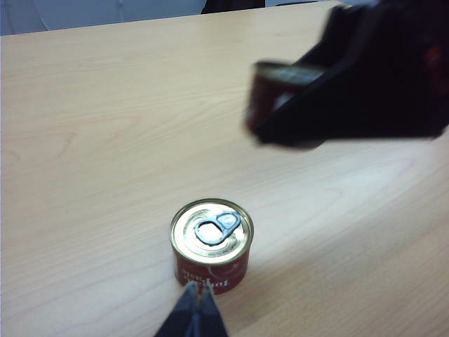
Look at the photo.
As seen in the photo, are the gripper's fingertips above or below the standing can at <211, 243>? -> below
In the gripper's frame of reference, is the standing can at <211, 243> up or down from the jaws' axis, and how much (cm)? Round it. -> down by 6
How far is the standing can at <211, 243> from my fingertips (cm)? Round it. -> 10
